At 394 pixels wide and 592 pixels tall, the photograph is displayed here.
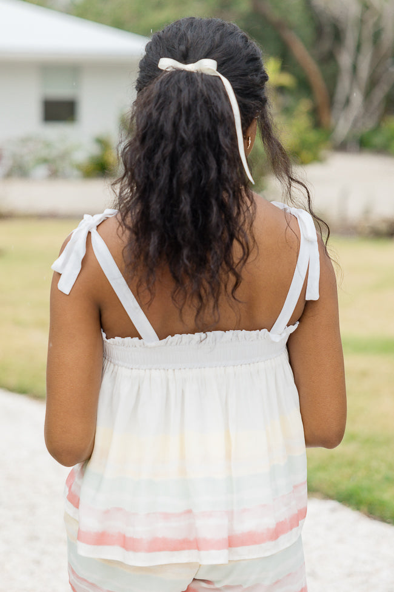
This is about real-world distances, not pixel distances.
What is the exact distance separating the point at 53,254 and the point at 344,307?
14.3 feet

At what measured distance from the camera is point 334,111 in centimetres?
2731

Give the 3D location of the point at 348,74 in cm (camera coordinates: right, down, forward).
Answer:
(558, -815, 2633)

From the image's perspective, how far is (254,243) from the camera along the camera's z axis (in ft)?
4.42

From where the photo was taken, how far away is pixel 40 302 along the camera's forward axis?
790 cm

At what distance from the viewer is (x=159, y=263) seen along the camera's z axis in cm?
131

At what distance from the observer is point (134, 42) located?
683 inches

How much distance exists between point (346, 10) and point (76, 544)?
25376 mm

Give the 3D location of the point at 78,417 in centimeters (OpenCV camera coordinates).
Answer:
(-24, 24, 142)

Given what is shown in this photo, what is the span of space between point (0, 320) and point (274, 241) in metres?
6.09

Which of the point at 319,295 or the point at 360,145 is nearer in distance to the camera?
the point at 319,295

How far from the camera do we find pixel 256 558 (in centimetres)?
145

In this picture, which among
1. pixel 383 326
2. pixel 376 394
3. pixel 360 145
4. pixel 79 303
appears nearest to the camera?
pixel 79 303

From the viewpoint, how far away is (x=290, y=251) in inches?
55.5

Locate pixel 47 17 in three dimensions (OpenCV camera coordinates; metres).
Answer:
(-3.81, -7.09, 18.17)

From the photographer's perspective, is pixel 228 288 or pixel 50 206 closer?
pixel 228 288

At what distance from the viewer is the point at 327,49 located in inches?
1113

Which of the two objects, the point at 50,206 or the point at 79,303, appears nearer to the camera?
the point at 79,303

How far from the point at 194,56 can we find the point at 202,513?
87 cm

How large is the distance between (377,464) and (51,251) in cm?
713

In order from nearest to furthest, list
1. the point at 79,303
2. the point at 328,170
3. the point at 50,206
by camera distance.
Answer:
the point at 79,303 < the point at 50,206 < the point at 328,170

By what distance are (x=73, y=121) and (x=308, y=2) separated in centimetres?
1216

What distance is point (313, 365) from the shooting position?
1537mm
